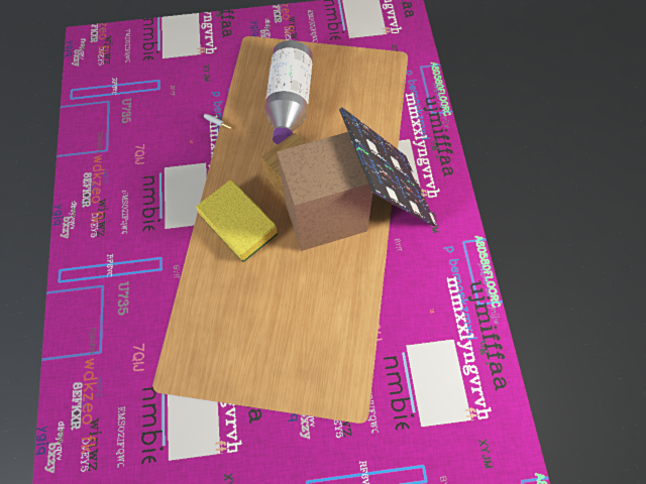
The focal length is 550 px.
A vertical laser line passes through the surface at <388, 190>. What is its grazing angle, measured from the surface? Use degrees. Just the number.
33
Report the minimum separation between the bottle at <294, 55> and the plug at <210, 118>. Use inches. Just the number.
2.4
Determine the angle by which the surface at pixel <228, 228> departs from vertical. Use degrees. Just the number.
90
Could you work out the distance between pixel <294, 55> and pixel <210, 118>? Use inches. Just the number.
6.5
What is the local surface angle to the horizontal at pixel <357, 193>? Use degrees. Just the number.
90
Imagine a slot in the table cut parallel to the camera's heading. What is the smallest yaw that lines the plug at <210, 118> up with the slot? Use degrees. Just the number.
59
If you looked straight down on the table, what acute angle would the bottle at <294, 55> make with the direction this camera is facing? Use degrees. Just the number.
6
